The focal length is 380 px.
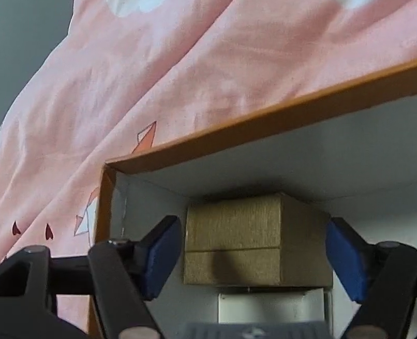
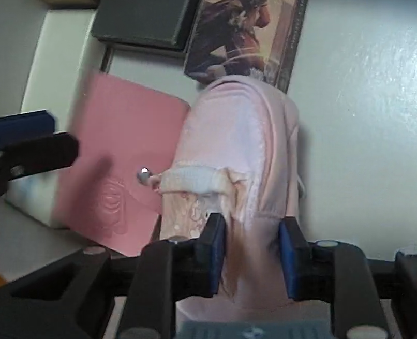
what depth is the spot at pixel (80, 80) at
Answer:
~0.250 m.
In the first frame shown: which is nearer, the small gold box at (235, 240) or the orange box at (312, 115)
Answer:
The orange box.
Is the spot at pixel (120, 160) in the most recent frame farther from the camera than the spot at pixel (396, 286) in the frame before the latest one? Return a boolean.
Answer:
True
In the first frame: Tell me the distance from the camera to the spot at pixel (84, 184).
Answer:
~0.309 m.
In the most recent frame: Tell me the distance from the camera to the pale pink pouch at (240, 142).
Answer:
~0.139 m.
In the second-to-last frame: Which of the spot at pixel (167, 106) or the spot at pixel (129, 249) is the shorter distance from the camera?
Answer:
The spot at pixel (129, 249).
